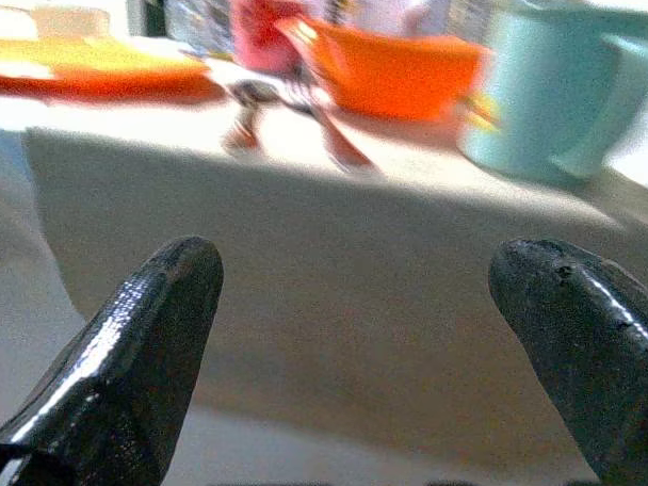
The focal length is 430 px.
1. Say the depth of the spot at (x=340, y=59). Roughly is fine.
30 centimeters
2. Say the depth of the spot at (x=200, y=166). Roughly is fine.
21 centimeters
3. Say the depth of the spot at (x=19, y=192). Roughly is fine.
23 centimeters
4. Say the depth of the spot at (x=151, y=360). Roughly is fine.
6 centimeters
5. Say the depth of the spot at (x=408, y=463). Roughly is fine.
28 centimeters
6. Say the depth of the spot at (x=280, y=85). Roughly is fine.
46 centimeters
